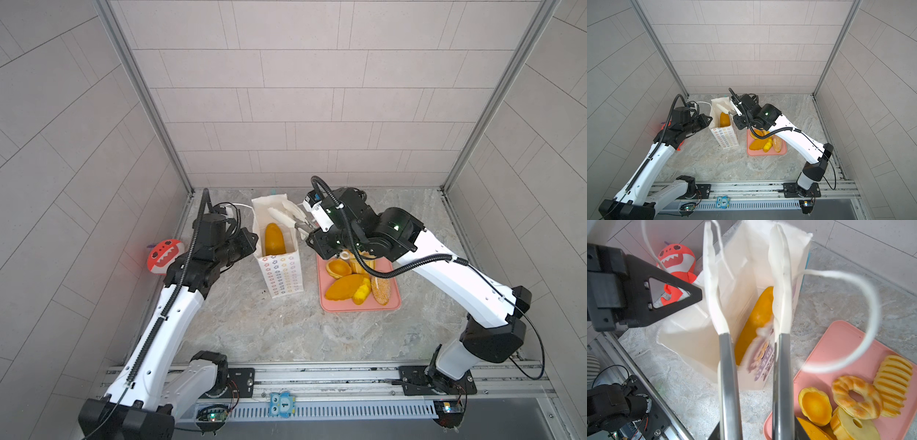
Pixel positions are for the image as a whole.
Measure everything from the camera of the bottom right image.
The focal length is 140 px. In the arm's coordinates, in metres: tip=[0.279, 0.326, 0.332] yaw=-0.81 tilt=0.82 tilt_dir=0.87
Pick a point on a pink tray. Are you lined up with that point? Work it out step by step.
Pink tray: pixel (846, 336)
Where the gripper would land if lowered straight down: (756, 423)
Gap right in the picture: about 0.233 m
Gap up in the picture: about 0.166 m
Picture right, in the arm's axes = (cos(yaw), sin(yaw)) = (cos(-0.81), sin(-0.81)) = (0.689, -0.724)
Picture up, in the arm's axes = (-sin(yaw), cos(yaw)) = (0.724, 0.689)
Move = gap right * picture right + gap up * picture up = 0.233 * (0.689, -0.724) + 0.166 * (0.724, 0.689) = (0.281, -0.054) m
New position = tip + move = (0.279, 0.326) + (0.281, -0.054) = (0.560, 0.272) m
Distance to move = sqrt(0.281^2 + (-0.054)^2) = 0.286 m
Lined up (within 0.02 m)? 0.286 >= 0.02, so no
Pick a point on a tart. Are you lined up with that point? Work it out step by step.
Tart: pixel (815, 405)
Where the gripper would land if lowered straight down: (756, 423)
Gap right in the picture: about 0.109 m
Gap up in the picture: about -0.003 m
Picture right, in the arm's axes = (cos(yaw), sin(yaw)) = (cos(-0.81), sin(-0.81)) = (0.689, -0.724)
Picture up, in the arm's axes = (-sin(yaw), cos(yaw)) = (0.724, 0.689)
Move = gap right * picture right + gap up * picture up = 0.109 * (0.689, -0.724) + (-0.003) * (0.724, 0.689) = (0.073, -0.081) m
New position = tip + move = (0.279, 0.326) + (0.073, -0.081) = (0.352, 0.245) m
Distance to move = sqrt(0.073^2 + (-0.081)^2) = 0.109 m
Lined up (within 0.02 m)? 0.109 >= 0.02, so no
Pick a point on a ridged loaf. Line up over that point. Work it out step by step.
Ridged loaf: pixel (893, 378)
Where the gripper would land if lowered straight down: (756, 423)
Gap right in the picture: about 0.301 m
Gap up in the picture: about 0.053 m
Picture right, in the arm's axes = (cos(yaw), sin(yaw)) = (cos(-0.81), sin(-0.81)) = (0.689, -0.724)
Picture up, in the arm's axes = (-sin(yaw), cos(yaw)) = (0.724, 0.689)
Move = gap right * picture right + gap up * picture up = 0.301 * (0.689, -0.724) + 0.053 * (0.724, 0.689) = (0.246, -0.181) m
New position = tip + move = (0.279, 0.326) + (0.246, -0.181) = (0.525, 0.145) m
Distance to move = sqrt(0.246^2 + (-0.181)^2) = 0.305 m
Already lined up (within 0.02 m)? 0.305 >= 0.02, so no
